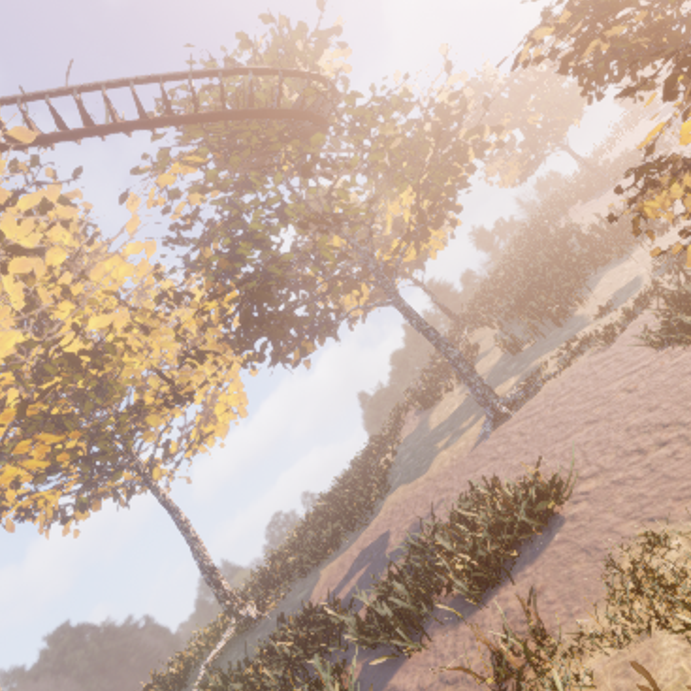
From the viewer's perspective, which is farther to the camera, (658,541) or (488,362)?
(488,362)

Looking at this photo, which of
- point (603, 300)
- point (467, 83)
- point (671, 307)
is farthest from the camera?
point (467, 83)

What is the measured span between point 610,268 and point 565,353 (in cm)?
734

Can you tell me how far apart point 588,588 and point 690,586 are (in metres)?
1.92

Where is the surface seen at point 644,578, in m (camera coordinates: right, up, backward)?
(4.56, -3.51, -9.45)

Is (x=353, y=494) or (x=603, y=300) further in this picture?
(x=353, y=494)

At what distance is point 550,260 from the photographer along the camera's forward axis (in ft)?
119

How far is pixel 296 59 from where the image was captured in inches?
1037

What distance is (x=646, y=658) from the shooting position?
26.5 feet

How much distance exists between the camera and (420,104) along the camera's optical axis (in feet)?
82.1

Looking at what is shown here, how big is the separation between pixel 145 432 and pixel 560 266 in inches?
940

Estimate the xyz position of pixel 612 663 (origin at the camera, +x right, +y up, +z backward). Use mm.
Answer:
(3622, -4259, -8483)

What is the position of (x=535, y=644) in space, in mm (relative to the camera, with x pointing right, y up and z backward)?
(3043, -4726, -9996)

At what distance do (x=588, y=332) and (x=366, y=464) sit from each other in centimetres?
1533

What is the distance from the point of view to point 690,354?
14.2 metres

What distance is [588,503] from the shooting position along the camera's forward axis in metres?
12.1

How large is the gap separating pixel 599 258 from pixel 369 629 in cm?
2188

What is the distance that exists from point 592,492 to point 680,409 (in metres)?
2.51

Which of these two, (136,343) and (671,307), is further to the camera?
(136,343)

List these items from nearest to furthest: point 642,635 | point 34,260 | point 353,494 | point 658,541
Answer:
point 642,635 < point 658,541 < point 34,260 < point 353,494

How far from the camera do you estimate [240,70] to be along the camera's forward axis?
19.1 meters

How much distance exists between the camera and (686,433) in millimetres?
11658

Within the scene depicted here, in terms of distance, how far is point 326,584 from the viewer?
23.8 meters
